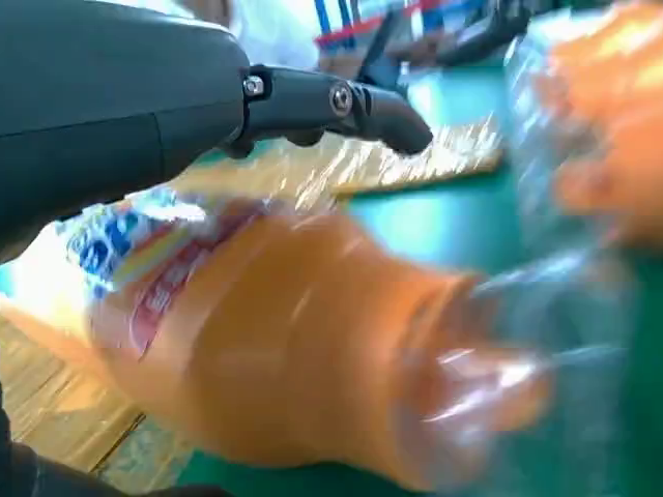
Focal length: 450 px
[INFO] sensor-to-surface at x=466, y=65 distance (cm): 68
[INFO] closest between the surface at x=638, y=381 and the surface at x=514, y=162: surface at x=638, y=381
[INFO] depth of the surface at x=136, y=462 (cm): 14
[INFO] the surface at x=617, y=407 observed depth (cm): 12
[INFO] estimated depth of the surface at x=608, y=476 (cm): 11
